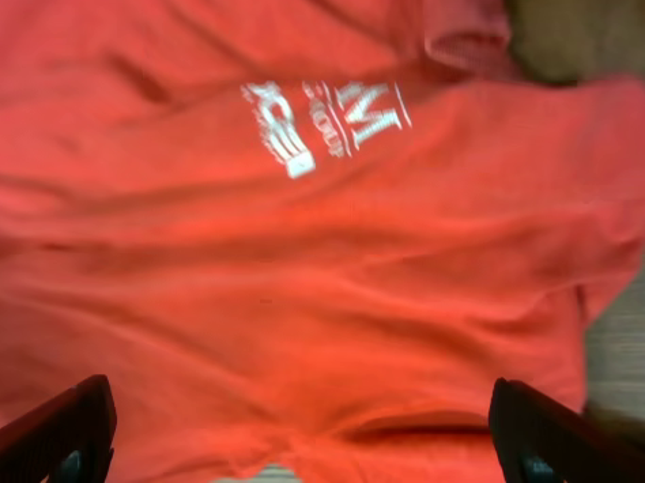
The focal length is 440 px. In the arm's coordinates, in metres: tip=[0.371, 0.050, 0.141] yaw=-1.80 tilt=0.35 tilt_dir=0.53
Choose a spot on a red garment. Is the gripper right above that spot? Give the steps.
Red garment: at (313, 246)
Spot straight below the gripper: (381, 253)
Gap right in the image ≈ -0.039 m
Gap up in the image ≈ 0.000 m
Image right, in the arm's axes = (cos(yaw), sin(yaw)) = (cos(-1.80), sin(-1.80)) = (-0.227, -0.974)
Image up, in the arm's axes = (-sin(yaw), cos(yaw)) = (0.974, -0.227)
Move = gap right * image right + gap up * image up = -0.039 * (-0.227, -0.974) + 0.000 * (0.974, -0.227) = (0.009, 0.038) m
Goal = tip + move = (0.371, 0.050) + (0.009, 0.038) = (0.380, 0.088) m
Distance to move = sqrt(0.009^2 + 0.038^2) = 0.039 m
Lined up (within 0.02 m)? 0.039 >= 0.02, so no
